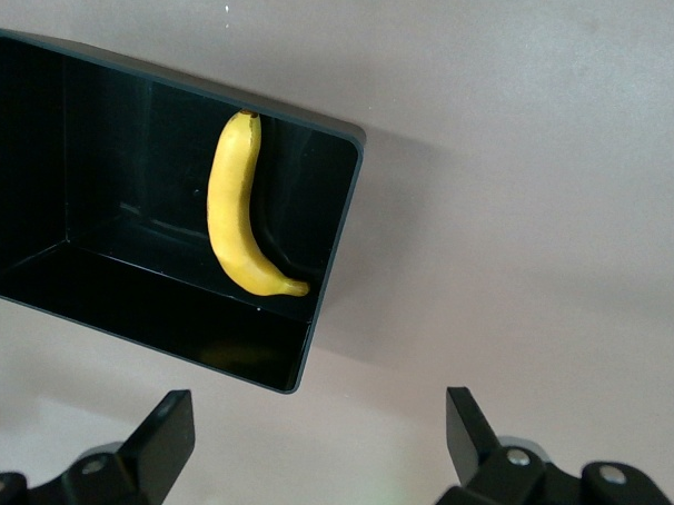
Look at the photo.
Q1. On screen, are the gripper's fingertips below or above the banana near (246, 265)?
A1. The gripper's fingertips appear below the banana near (246, 265) in the image.

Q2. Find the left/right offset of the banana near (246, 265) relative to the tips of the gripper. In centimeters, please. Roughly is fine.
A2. The sideways correction needed to align the end effector with the banana near (246, 265) is 9 centimeters left.

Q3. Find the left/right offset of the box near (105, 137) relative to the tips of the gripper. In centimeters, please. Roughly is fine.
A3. The sideways correction needed to align the end effector with the box near (105, 137) is 23 centimeters left.

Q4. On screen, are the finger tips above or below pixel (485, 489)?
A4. The finger tips appear above pixel (485, 489) in the camera image.

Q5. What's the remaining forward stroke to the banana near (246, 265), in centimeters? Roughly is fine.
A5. Projected onto the approach axis, the distance from the fingertips to the banana near (246, 265) comes to 26 centimeters.

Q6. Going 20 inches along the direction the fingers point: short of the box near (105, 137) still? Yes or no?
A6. no

